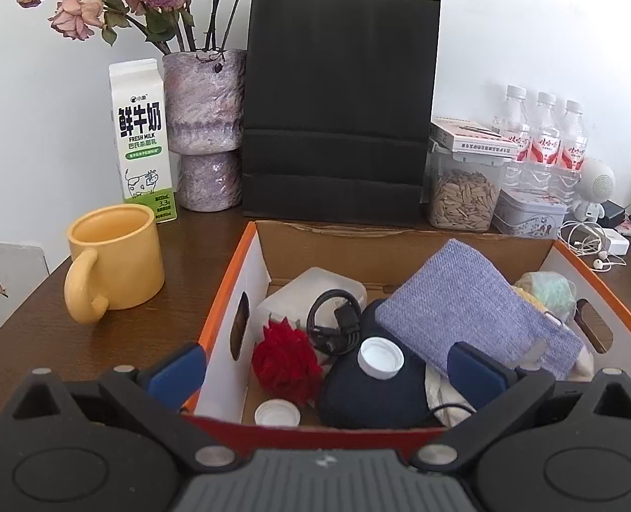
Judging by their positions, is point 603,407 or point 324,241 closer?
point 603,407

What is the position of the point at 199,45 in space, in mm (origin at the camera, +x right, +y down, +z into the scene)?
(-183, -327, 506)

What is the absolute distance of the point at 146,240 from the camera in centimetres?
33.8

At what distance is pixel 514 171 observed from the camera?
554 mm

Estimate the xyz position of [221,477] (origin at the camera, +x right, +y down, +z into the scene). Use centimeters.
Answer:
(-1.5, 3.5, 5.1)

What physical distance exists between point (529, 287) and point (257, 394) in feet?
0.826

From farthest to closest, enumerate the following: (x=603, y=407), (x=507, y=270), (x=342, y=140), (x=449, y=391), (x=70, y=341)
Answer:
(x=342, y=140) > (x=507, y=270) > (x=70, y=341) > (x=449, y=391) > (x=603, y=407)

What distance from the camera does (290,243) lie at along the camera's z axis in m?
0.370

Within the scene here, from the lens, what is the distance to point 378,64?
1.457 ft

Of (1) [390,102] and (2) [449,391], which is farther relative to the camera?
(1) [390,102]

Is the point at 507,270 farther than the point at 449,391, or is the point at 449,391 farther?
the point at 507,270

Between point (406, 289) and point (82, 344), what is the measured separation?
0.287 metres

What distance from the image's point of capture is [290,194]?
536mm

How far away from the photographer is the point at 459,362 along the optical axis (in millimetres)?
116

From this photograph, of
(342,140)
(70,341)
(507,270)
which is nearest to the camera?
(70,341)

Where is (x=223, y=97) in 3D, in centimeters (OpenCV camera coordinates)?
(-12.7, -21.6, 47.8)

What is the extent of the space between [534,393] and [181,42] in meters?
0.532

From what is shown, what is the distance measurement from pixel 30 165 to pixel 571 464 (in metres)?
0.937

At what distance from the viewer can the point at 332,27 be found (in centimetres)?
43.1

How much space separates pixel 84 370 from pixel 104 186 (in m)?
0.511

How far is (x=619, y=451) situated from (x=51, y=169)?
895mm

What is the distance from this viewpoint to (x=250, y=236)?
1.095 ft

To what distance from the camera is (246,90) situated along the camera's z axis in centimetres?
47.4
